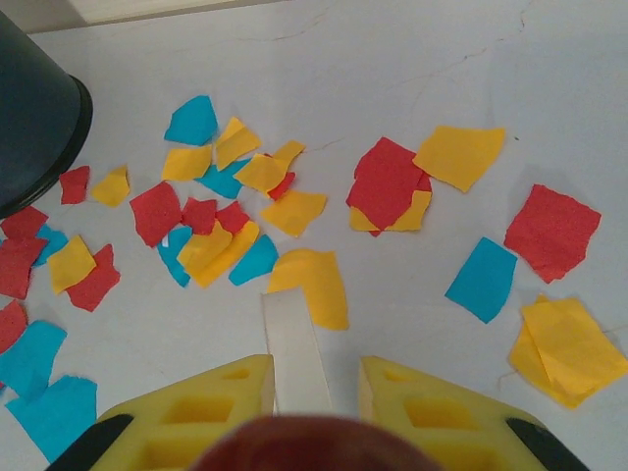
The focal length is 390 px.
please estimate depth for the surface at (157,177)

0.411 m.

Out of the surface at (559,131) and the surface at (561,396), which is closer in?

The surface at (561,396).

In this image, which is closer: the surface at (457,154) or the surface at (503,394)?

The surface at (503,394).

